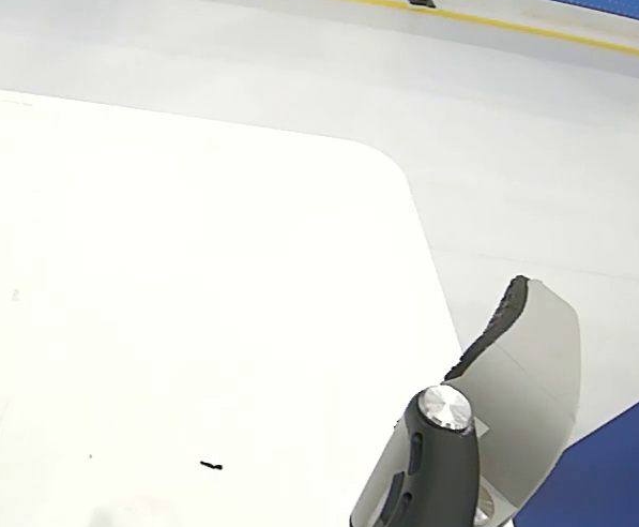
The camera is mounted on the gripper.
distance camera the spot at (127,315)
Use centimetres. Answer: The camera is 31.9 centimetres from the spot at (127,315).
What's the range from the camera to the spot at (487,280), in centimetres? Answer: 147.2 centimetres or so.
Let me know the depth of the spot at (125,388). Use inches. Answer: Its depth is about 11.3 inches.
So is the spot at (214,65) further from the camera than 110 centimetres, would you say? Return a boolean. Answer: True
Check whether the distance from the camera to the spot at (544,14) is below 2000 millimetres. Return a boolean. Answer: False
